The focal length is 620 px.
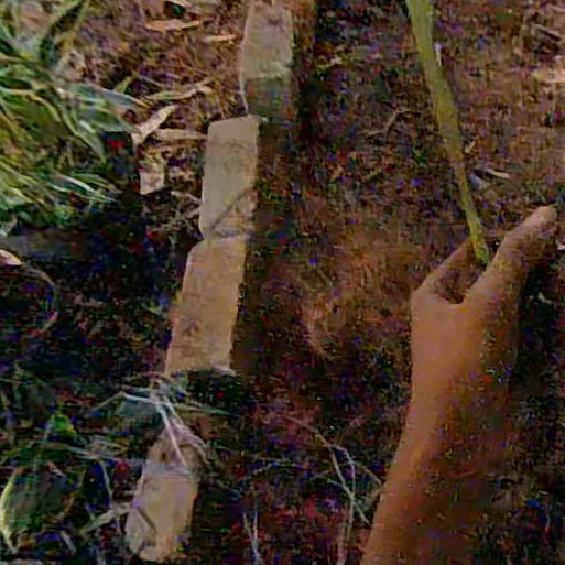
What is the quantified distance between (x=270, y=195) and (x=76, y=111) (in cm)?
23.3

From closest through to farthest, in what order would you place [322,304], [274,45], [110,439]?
[110,439]
[322,304]
[274,45]

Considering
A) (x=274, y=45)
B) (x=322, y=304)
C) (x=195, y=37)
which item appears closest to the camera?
(x=322, y=304)

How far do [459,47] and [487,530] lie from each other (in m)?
1.019

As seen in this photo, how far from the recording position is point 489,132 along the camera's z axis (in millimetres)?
1034

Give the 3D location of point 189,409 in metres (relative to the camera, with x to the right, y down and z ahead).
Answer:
(-0.089, 0.138, 0.677)

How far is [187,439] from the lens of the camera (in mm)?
652

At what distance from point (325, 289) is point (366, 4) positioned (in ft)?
2.196

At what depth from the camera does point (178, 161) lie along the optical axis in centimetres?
109.5

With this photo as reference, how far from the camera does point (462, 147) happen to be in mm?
1011

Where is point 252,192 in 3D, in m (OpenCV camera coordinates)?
(-0.027, -0.111, 0.833)

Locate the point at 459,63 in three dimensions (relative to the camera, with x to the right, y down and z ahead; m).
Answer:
(0.332, -0.394, 1.122)

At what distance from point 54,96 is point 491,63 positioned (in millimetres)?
744

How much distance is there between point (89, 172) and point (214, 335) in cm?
26.3

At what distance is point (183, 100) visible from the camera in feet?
3.760

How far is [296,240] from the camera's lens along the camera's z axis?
0.798 metres

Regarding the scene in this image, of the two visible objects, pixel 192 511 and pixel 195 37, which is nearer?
pixel 192 511

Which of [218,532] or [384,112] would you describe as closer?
[218,532]

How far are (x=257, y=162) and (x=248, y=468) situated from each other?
40.4 centimetres

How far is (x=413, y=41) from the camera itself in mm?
1146

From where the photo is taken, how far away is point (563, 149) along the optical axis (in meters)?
1.003

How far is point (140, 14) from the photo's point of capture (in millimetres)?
1321

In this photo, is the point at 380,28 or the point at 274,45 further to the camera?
the point at 380,28
